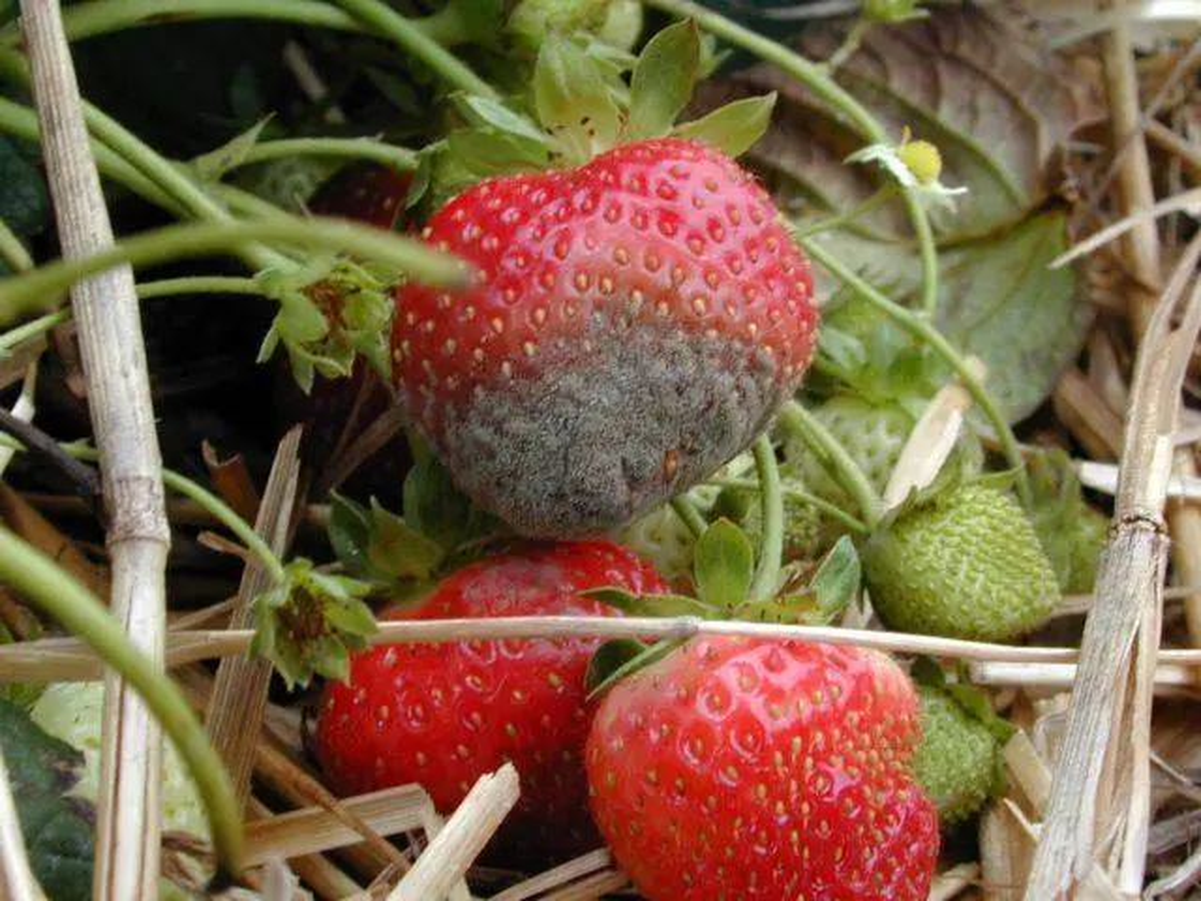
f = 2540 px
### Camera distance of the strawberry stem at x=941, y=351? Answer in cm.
Approx. 27.9 centimetres.

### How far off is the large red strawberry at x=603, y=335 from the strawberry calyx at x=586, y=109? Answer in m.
Approx. 0.026 metres.

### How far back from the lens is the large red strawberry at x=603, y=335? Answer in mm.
Approx. 226 millimetres.

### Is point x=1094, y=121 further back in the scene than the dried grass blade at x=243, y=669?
Yes.

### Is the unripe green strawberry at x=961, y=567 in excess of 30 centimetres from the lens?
No.

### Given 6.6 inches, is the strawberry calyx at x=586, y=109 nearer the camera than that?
No.

